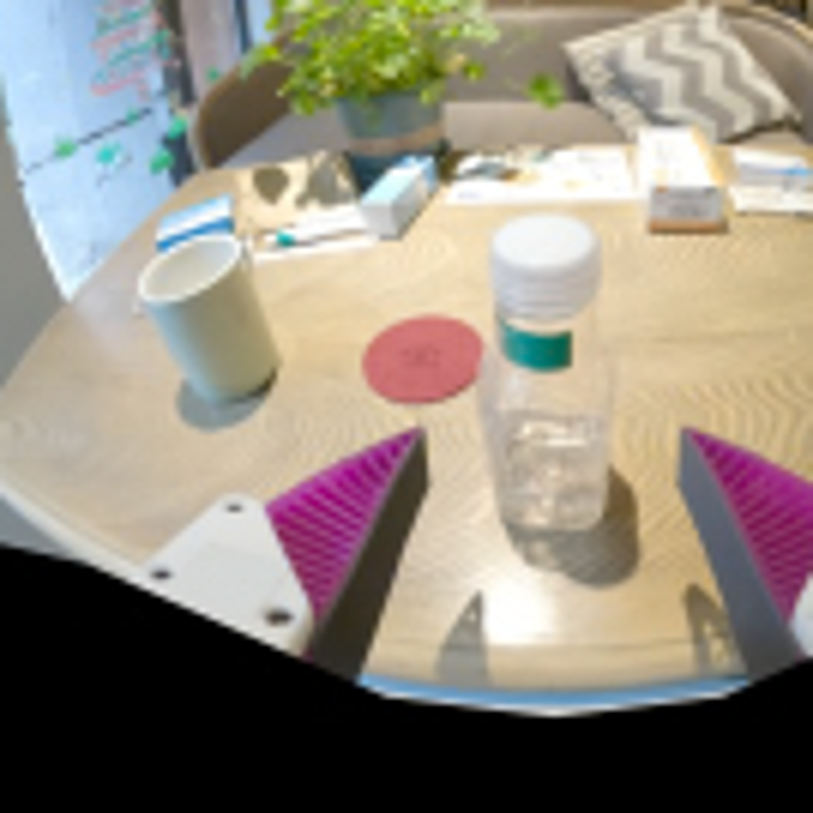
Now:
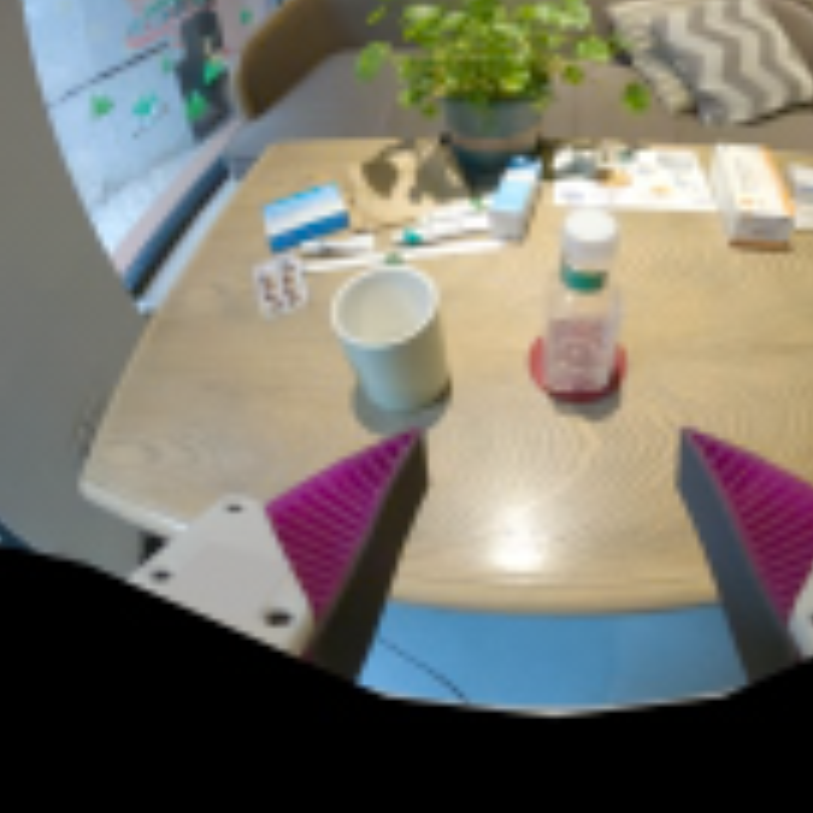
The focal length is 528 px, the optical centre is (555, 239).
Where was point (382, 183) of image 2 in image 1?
[271, 190]
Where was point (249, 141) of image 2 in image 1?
hidden
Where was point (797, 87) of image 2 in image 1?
[767, 105]
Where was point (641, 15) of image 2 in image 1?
[598, 49]
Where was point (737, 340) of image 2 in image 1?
[641, 329]
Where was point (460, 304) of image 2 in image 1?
[314, 297]
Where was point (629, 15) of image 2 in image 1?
[586, 50]
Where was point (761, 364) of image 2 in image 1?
[672, 356]
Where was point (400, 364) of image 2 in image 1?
[192, 331]
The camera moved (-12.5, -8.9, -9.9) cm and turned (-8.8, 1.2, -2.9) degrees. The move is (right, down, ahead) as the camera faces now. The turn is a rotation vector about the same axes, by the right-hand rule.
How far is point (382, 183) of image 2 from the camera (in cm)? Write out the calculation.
Same point in image 1: (271, 190)
Lens distortion: too large to triangulate
Depth ≈ 63.0 cm
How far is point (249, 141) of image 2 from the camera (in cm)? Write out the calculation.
Same point in image 1: hidden, so can't triangulate
Depth ≈ 113.1 cm
